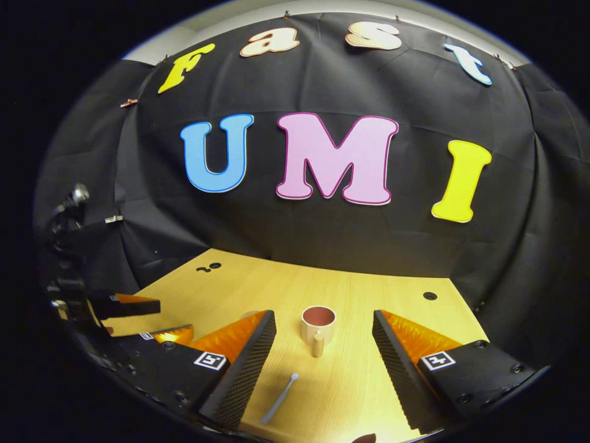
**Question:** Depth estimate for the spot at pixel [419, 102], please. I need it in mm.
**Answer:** The range from the camera to the spot at pixel [419, 102] is 408 millimetres.

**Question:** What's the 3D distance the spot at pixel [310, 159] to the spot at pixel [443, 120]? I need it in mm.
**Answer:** Going straight from the spot at pixel [310, 159] to the spot at pixel [443, 120] covers 457 millimetres.

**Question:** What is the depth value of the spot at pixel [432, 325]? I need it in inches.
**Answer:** Measured from the camera, the spot at pixel [432, 325] is 14.5 inches away.

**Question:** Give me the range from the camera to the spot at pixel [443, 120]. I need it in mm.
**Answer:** The depth of the spot at pixel [443, 120] is 401 millimetres.

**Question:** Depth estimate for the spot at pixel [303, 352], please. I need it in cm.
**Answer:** Measured from the camera, the spot at pixel [303, 352] is 36.3 centimetres away.

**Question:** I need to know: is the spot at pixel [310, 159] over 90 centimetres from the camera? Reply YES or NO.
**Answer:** NO

